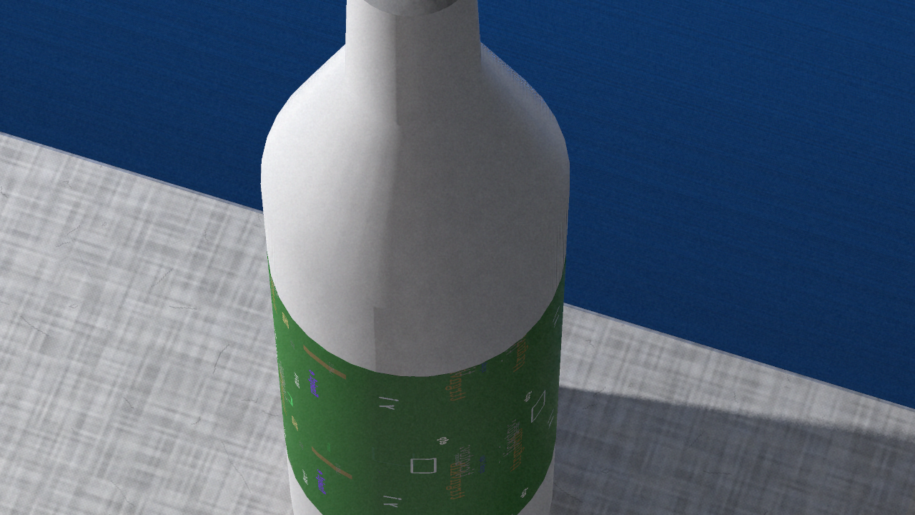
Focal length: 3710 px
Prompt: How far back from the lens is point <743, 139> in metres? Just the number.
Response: 1.687

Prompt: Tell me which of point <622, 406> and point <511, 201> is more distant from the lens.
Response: point <622, 406>

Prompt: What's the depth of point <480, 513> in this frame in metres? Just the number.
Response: 1.009

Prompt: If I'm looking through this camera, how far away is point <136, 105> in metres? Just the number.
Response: 1.858

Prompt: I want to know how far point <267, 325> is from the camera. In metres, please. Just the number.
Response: 1.099

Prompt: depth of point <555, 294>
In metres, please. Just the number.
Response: 0.937

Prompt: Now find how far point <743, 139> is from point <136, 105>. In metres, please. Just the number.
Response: 0.338

